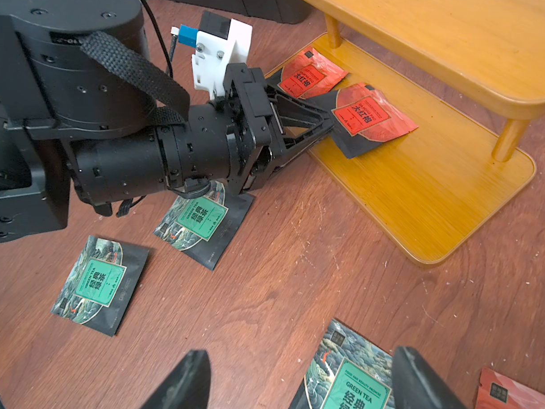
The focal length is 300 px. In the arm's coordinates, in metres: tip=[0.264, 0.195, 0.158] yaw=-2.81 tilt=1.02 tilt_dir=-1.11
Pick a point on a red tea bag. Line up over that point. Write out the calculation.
Red tea bag: pixel (312, 75)
Spot straight below the gripper: (345, 380)
Error right in the image ≈ -0.019 m
Error up in the image ≈ 0.303 m
Image right, in the arm's axes = (cos(yaw), sin(yaw)) = (cos(-2.81), sin(-2.81)) = (-0.946, -0.326)
Image up, in the arm's axes = (-sin(yaw), cos(yaw)) = (0.326, -0.946)
Move = error right × image right + error up × image up = -0.019 × (-0.946, -0.326) + 0.303 × (0.326, -0.946) = (0.117, -0.280) m
New position = tip + move = (0.264, 0.195) + (0.117, -0.280) = (0.381, -0.085) m
Length of the move = √(0.117² + (-0.280)²) = 0.303 m
Lined up to begin with (within 0.02 m)? 0.303 ≥ 0.02, so no
